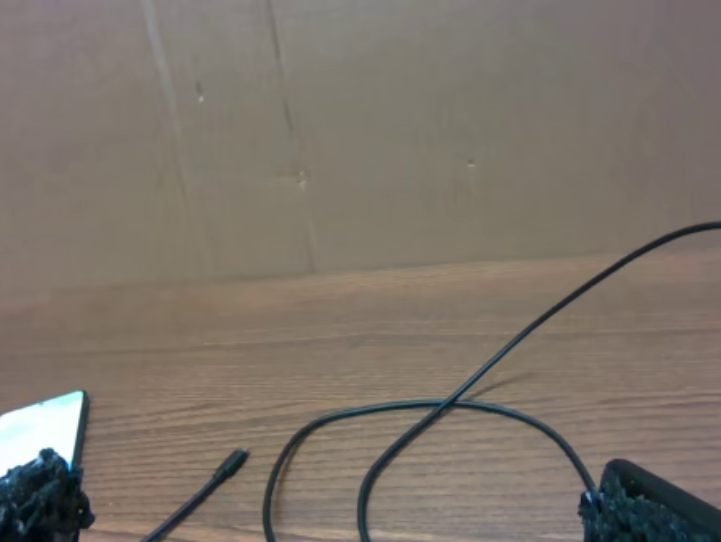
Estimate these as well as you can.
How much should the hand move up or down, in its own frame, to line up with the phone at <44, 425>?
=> 20.8 cm down
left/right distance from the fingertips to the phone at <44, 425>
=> 24.7 cm to the left
